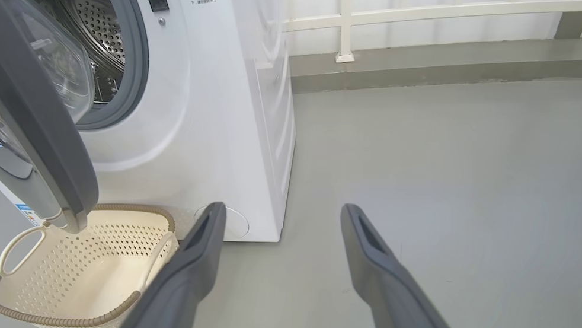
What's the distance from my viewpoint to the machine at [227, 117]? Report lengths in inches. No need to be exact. 16 in.
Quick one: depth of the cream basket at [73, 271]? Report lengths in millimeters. 545 mm.
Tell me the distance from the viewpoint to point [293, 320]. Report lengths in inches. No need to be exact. 18 in.
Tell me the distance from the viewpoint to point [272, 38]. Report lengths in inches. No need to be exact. 20 in.
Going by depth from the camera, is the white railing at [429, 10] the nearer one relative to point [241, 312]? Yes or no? No.
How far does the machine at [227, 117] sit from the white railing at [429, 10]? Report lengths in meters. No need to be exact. 0.96 m.
